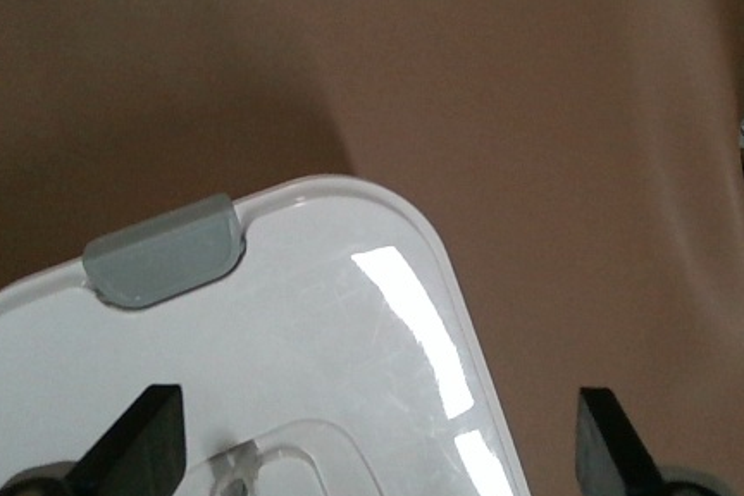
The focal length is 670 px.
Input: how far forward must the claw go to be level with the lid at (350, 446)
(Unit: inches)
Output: Close to 5.8 inches.
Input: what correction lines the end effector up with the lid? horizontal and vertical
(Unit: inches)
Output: 1.0 inches left and 3.3 inches down.
